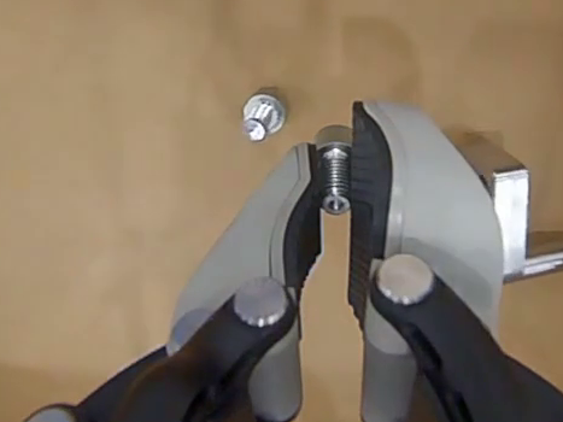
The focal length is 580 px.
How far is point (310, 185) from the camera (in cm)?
11.7
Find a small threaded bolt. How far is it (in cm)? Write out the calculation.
Location: (334, 141)
Endpoints: (332, 125), (332, 214)
Apparent size = 214 − 125 = 89 px
Real size ≈ 2.0 cm
Depth = focal length × real size / apparent size = 580 × 2.0 / 89 = 13.0 cm
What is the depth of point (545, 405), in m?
0.076
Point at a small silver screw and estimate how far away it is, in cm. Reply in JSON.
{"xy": [265, 115], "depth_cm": 16.1}
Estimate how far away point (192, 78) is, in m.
0.168
